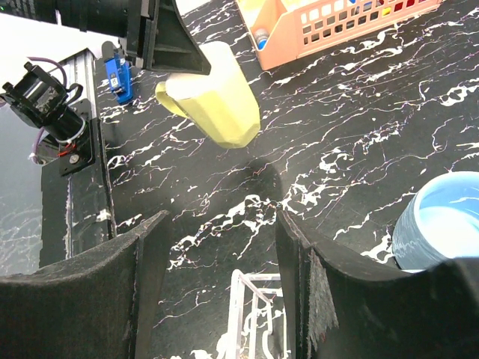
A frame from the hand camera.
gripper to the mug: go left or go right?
left

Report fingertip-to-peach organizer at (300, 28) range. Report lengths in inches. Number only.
17.4

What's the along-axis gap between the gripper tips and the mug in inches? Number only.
7.4

